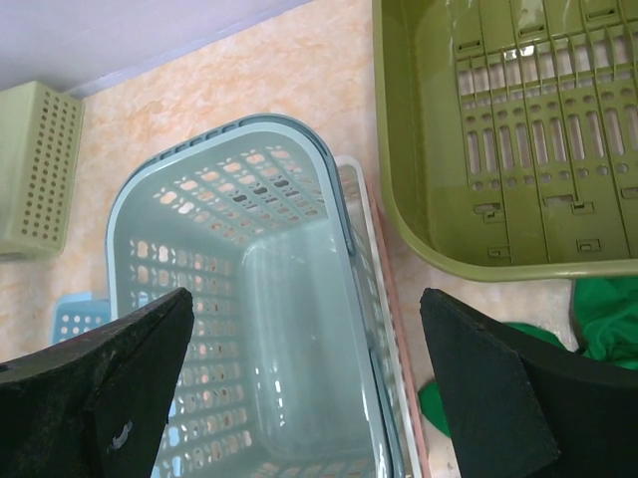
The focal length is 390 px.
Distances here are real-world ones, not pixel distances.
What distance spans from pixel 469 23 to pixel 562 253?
0.923 ft

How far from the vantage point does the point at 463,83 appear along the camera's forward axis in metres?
0.44

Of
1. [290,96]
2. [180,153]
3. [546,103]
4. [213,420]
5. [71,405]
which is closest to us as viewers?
[71,405]

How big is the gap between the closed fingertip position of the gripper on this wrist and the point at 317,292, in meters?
0.27

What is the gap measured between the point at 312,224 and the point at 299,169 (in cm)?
12.0

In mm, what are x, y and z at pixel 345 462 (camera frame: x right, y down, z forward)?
(24, 197, 346)

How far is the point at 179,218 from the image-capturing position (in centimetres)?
35.9

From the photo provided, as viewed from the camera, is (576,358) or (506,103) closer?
(576,358)

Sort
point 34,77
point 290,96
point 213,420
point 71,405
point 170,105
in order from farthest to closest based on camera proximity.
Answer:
point 34,77 → point 170,105 → point 290,96 → point 213,420 → point 71,405

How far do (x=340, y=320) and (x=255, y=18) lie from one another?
475 mm

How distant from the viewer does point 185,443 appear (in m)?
0.32

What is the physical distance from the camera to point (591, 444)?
0.06m

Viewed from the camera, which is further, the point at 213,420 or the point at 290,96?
the point at 290,96

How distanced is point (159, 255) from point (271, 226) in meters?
0.12

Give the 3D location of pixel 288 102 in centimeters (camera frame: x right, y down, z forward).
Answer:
(-4.2, -19.4, 53.7)

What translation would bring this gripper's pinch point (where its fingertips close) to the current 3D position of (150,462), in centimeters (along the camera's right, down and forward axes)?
(-4.4, 4.2, -4.0)

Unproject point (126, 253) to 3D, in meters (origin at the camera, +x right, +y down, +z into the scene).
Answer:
(-0.156, 0.009, 0.315)

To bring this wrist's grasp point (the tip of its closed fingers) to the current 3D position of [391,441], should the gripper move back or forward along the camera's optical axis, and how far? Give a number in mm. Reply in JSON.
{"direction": "forward", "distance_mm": 58}

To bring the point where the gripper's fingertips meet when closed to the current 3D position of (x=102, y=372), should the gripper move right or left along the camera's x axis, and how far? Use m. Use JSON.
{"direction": "left", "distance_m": 0.043}

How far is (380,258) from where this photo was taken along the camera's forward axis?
13.10 inches

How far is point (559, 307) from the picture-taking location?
372 millimetres

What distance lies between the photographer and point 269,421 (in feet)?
1.32

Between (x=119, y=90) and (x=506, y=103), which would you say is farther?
(x=119, y=90)

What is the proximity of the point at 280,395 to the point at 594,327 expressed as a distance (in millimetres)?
301

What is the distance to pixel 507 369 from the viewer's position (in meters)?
0.09

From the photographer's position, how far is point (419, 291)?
0.42m

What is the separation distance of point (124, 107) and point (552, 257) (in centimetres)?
67.0
